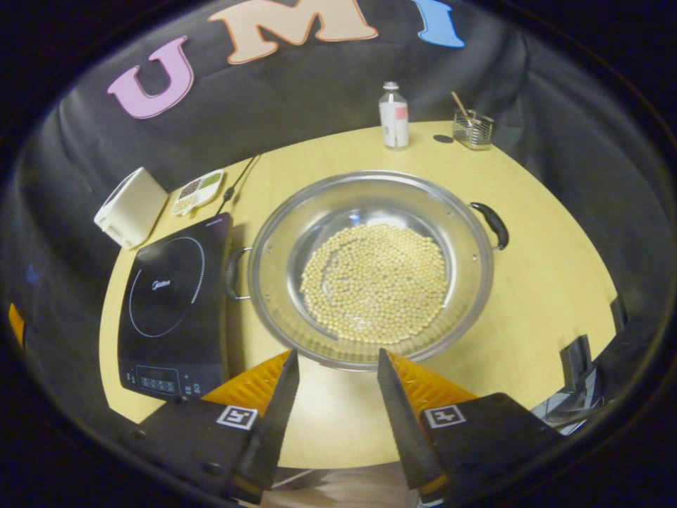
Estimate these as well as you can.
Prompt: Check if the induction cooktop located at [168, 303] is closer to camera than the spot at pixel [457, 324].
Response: No.

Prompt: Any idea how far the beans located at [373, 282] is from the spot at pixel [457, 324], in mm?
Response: About 124 mm.

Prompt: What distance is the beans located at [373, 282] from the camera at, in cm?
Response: About 28.5 cm.

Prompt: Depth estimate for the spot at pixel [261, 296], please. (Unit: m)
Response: About 0.231 m.

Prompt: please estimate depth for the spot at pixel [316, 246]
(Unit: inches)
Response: About 12.9 in.

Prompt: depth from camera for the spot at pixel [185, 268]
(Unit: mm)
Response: About 295 mm.

